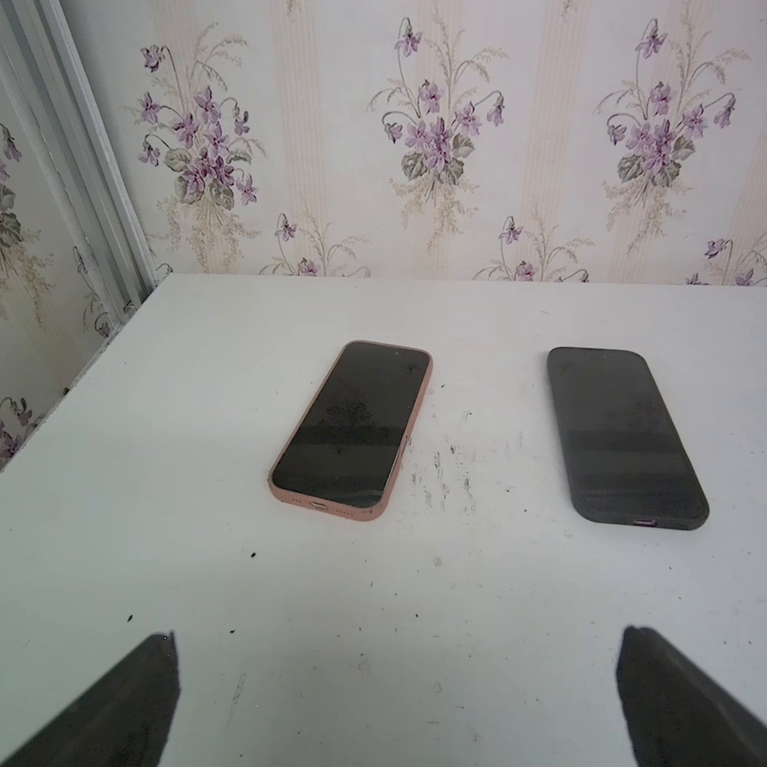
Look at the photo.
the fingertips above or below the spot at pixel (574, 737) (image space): Above
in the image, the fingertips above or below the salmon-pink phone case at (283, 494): Below
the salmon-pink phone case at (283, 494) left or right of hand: Left
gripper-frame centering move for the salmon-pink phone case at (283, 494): Left: 6.7cm and down: 8.0cm
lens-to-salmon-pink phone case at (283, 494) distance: 26.8cm
